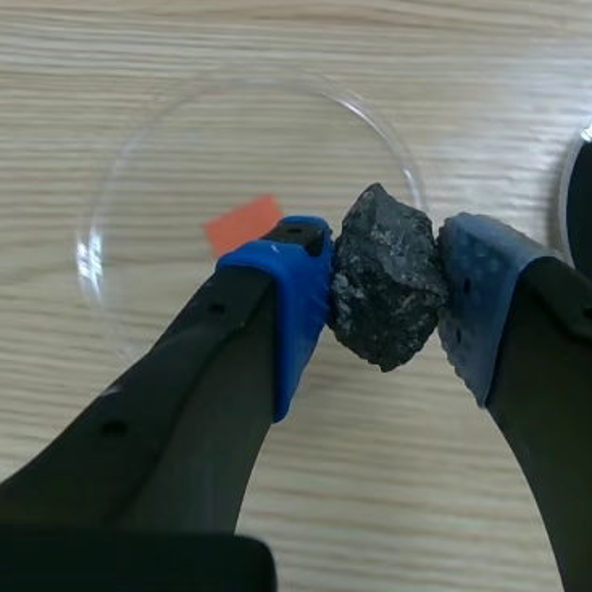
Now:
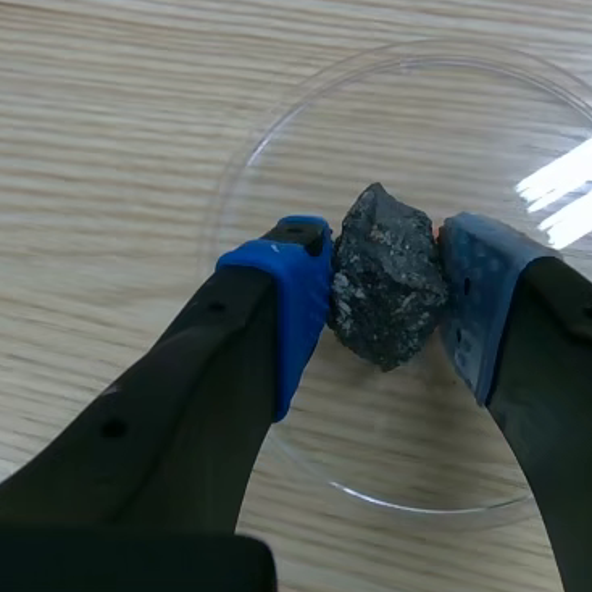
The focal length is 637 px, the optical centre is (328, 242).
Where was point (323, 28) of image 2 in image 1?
[164, 65]
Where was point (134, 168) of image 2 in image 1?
[26, 179]
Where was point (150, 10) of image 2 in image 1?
[33, 62]
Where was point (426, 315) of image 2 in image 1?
moved
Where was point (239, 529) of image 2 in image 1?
hidden
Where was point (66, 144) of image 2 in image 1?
out of view
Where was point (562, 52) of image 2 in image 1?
[336, 68]
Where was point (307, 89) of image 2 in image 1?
[154, 110]
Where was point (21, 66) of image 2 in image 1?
out of view
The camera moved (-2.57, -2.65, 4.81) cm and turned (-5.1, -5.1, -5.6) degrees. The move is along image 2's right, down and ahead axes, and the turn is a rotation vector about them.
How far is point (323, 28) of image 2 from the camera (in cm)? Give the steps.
Same point in image 1: (164, 65)
Lens distortion: small
With the camera's turn undone = (164, 65) rotated by (5.1, 5.1, 5.6) degrees = (240, -7)
Shift in x = 240 − 323 = -83 px
Pixels from centre = 240 − 328 = -88 px
Depth = (focal length × move right − pixels from centre × move ahead) / shift = (637 × (-2.57) − (-88) × 4.81) / (-83) = (-1637.09 − (-423.28)) / (-83) = -1213.81 / (-83) = 14.6 cm
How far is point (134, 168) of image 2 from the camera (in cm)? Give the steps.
Same point in image 1: (26, 179)
Lens distortion: small
With the camera's turn undone = (26, 179) rotated by (5.1, 5.1, 5.6) degrees = (99, 99)
Shift in y = 99 − 168 = -69 px
Pixels from centre = 99 − 242 = -143 px
Depth = (focal length × move down − pixels from centre × move ahead) / shift = (637 × (-2.65) − (-143) × 4.81) / (-69) = (-1688.05 − (-687.83)) / (-69) = -1000.22 / (-69) = 14.5 cm
